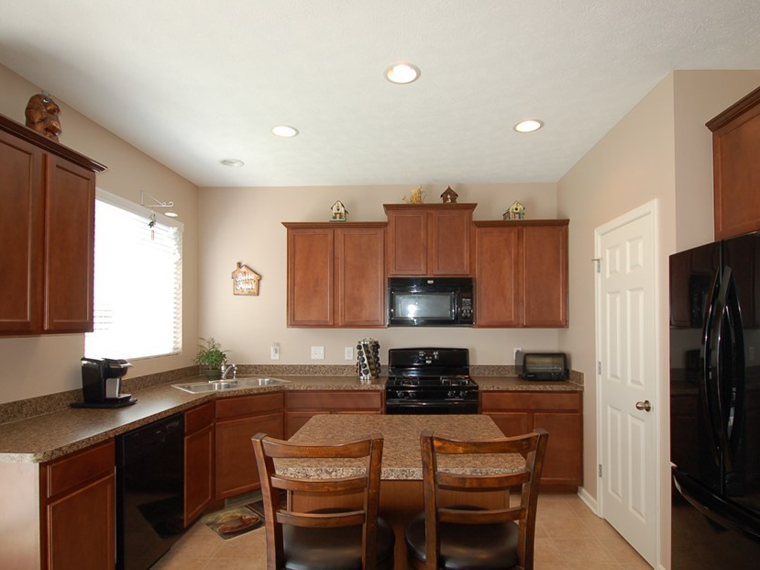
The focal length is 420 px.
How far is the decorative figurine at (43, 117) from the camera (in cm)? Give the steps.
Edge pixels: (43, 93), (44, 135)
Real size ~ 22.0 cm
Size in pixels = sqrt((44 - 43)**2 + (135 - 93)**2) = 42 px
Depth = focal length * real size / size in pixels = 420 * 22.0 / 42 = 220.0 cm
